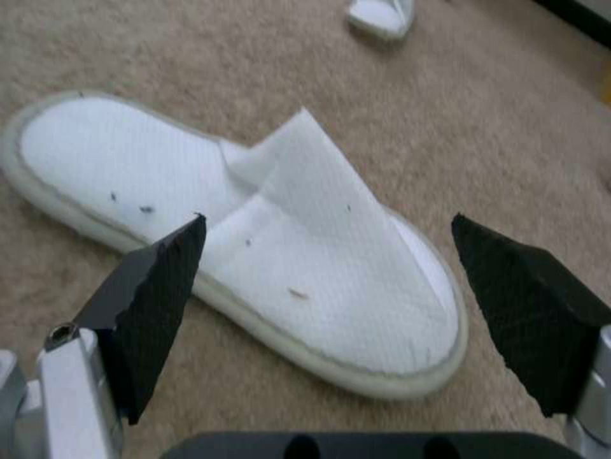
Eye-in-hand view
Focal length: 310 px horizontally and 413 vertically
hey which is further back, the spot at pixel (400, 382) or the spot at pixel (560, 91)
The spot at pixel (560, 91).
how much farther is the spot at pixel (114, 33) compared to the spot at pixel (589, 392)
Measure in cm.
17.9cm.
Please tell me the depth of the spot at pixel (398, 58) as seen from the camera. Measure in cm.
41.3cm.
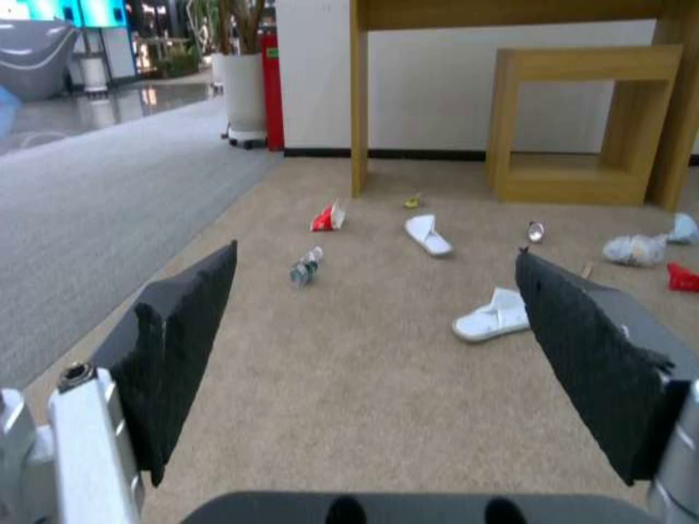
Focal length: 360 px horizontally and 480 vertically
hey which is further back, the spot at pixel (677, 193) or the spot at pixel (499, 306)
The spot at pixel (677, 193).
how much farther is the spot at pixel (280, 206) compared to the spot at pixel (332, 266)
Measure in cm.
44.9cm.
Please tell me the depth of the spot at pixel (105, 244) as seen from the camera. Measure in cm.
135.5cm.
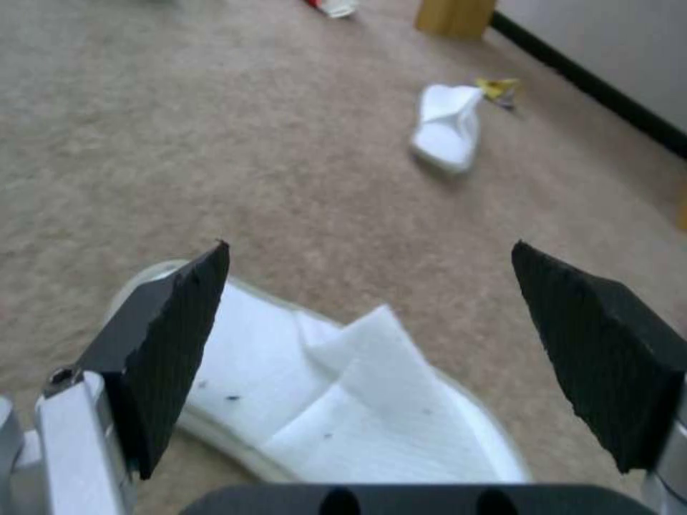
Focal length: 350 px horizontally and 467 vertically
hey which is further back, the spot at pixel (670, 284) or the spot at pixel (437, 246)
The spot at pixel (670, 284).
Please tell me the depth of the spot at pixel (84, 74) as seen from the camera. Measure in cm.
33.6cm.
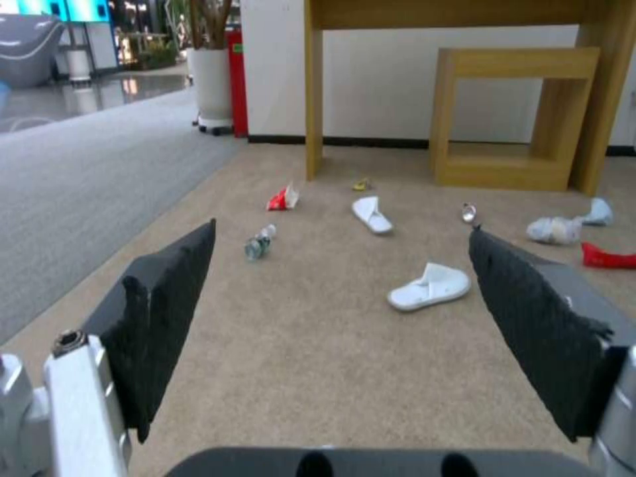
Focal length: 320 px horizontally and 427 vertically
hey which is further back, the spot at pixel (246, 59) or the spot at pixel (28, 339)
The spot at pixel (246, 59).
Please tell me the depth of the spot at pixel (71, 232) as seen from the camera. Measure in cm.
127.2cm.
